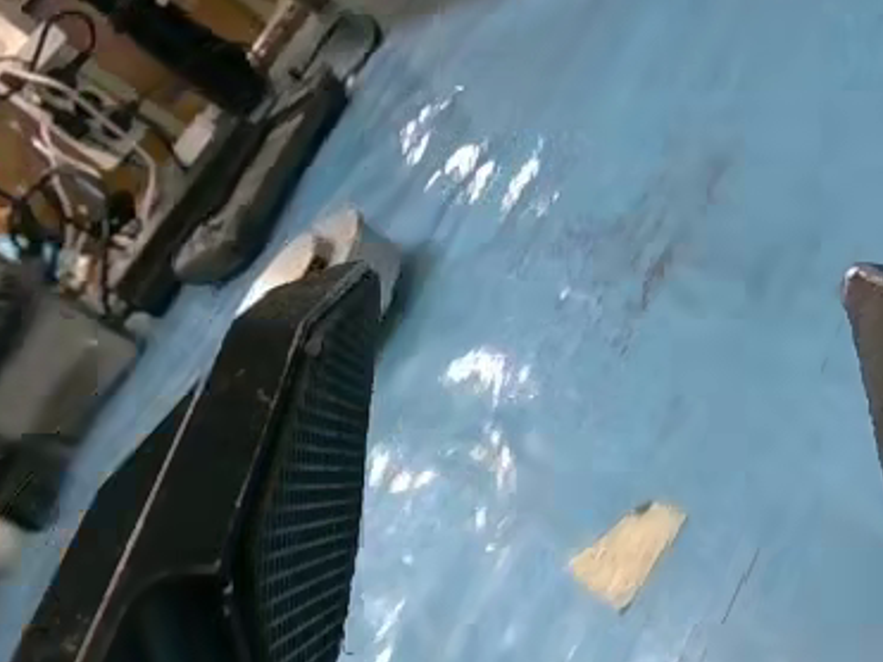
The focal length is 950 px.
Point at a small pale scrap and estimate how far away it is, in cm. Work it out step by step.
Position in the image: (615, 567)
Endpoints: (595, 591), (655, 503)
Size in the image = √((655 - 595)² + (591 - 503)²) = 107 px
Actual size ≈ 2.3 cm
Distance from the camera = focal length × actual size / size in the image = 950 × 2.3 / 107 = 20.4 cm
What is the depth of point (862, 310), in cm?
10.1
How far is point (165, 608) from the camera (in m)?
0.060
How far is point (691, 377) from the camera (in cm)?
21.6
